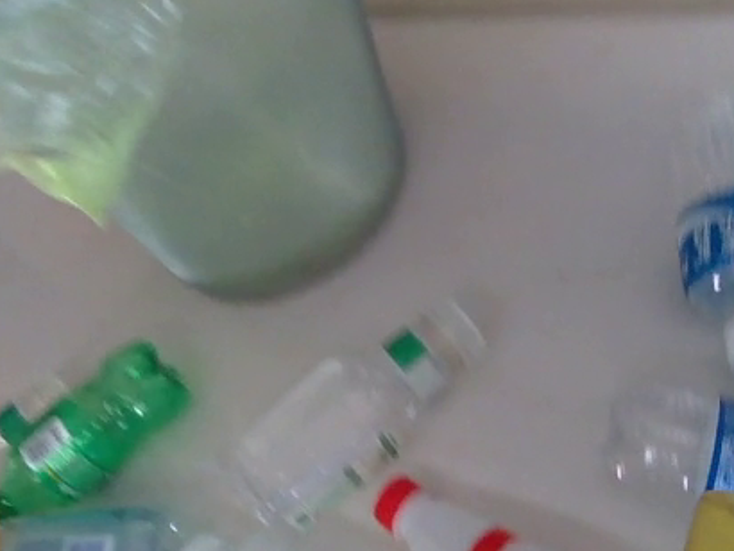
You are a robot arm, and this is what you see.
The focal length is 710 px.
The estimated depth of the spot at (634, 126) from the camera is 49.1 centimetres.
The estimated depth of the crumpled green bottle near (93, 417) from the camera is 43.6 centimetres.
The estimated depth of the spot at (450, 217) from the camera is 49.7 centimetres.
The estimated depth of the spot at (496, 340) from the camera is 43.8 centimetres.
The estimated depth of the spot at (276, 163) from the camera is 38.9 centimetres.
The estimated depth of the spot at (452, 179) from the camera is 51.4 centimetres.
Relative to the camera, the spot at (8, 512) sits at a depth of 43.4 centimetres.
